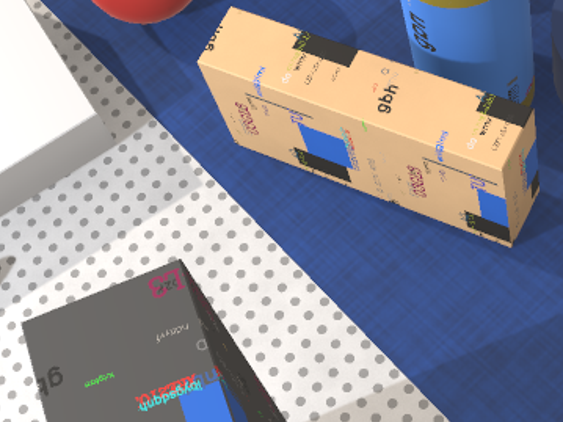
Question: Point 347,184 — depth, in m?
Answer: 0.740 m.

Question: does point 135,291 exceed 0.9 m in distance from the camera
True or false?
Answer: False.

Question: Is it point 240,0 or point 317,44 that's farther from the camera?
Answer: Point 240,0.

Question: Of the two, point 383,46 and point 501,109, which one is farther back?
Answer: Point 383,46.

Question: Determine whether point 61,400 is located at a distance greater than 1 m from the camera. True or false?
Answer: False.

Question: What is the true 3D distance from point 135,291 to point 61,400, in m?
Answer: 0.048 m.

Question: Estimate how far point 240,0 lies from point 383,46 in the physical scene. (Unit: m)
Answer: 0.097 m.

